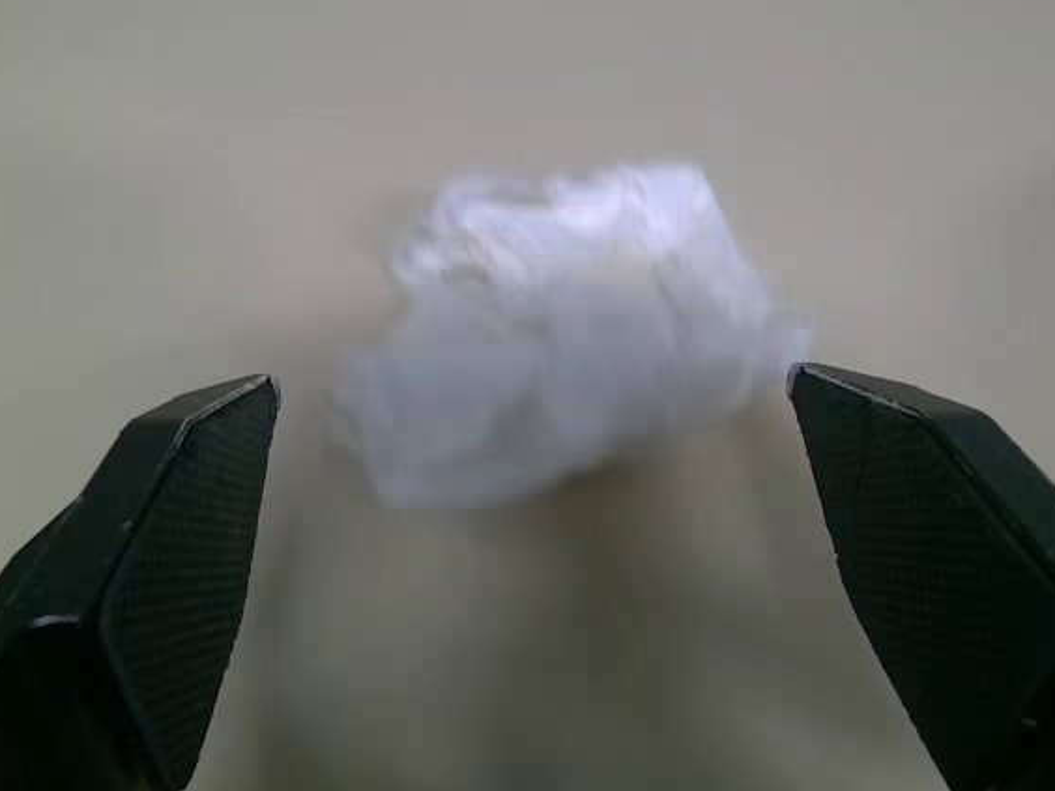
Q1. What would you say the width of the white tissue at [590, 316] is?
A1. 7.8 cm

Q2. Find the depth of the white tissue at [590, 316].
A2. 12.8 cm

